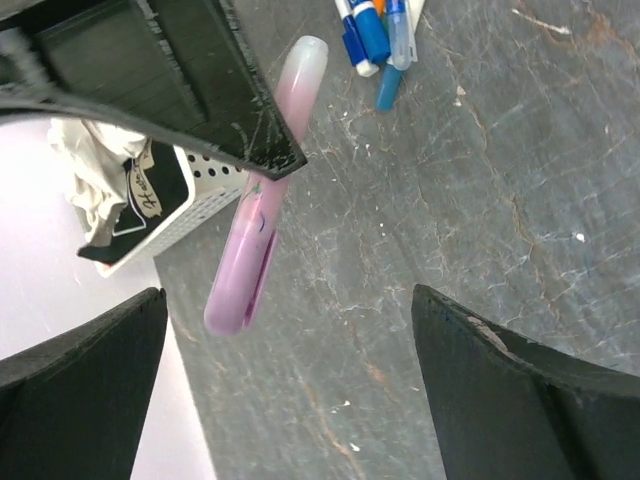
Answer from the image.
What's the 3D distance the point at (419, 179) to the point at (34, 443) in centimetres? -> 27.5 cm
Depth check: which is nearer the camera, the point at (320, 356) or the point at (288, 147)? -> the point at (288, 147)
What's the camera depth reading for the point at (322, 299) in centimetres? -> 40.1 cm
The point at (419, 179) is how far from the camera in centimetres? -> 30.7 cm
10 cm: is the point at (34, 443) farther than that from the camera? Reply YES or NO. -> NO
